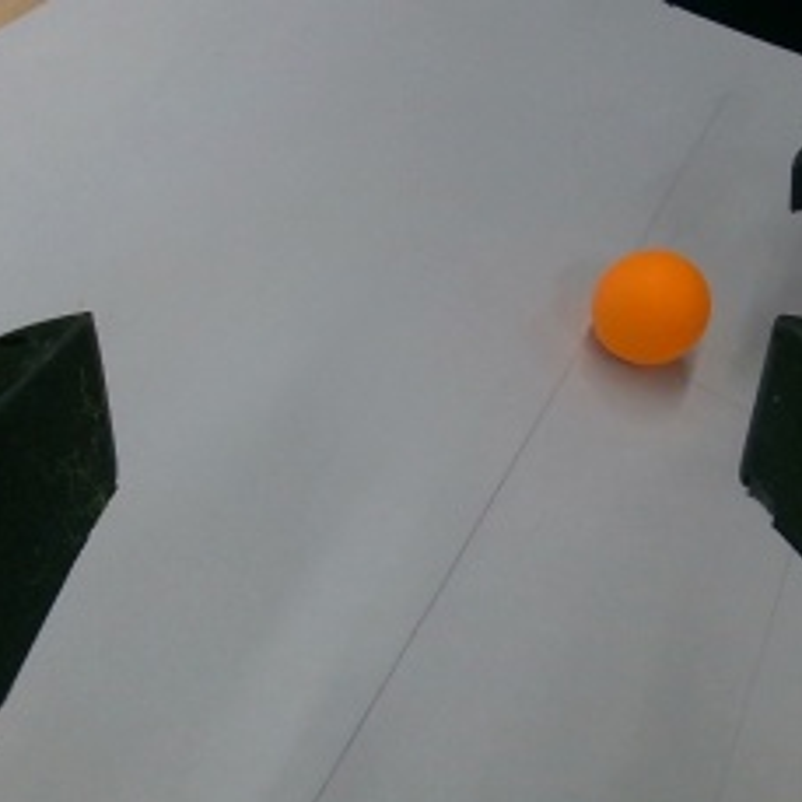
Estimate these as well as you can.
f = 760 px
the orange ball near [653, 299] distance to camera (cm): 25.4
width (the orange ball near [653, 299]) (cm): 3.8
